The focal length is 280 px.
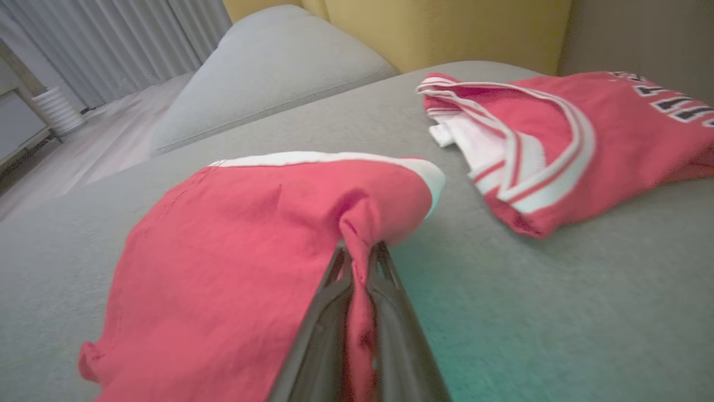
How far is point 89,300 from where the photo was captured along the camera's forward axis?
18.6 centimetres

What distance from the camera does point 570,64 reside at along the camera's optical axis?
540 millimetres

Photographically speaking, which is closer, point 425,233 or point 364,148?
point 425,233

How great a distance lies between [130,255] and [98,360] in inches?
1.91

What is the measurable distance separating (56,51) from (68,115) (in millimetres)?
924

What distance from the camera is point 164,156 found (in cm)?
35.0

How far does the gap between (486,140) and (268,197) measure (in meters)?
0.15

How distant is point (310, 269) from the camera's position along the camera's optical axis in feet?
0.33

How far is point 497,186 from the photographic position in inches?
6.36

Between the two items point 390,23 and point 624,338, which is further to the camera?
point 390,23

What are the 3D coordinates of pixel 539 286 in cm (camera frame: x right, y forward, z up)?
(9.2, 13.7, -3.2)

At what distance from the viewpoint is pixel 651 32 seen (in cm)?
40.2

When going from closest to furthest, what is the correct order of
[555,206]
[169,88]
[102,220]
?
[555,206], [102,220], [169,88]

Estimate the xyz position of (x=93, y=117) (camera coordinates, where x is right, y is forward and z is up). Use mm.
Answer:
(-2631, 2630, 1055)

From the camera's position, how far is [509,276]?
14.3 cm

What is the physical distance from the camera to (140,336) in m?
0.11

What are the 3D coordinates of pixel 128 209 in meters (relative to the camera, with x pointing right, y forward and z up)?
(-0.222, 0.260, 0.014)

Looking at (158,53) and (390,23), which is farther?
(158,53)

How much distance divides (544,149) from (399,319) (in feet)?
0.49

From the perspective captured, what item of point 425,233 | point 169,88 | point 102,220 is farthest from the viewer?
point 169,88

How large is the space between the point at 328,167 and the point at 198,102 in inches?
24.20

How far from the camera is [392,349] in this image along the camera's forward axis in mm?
60

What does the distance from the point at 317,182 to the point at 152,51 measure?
3.94 meters
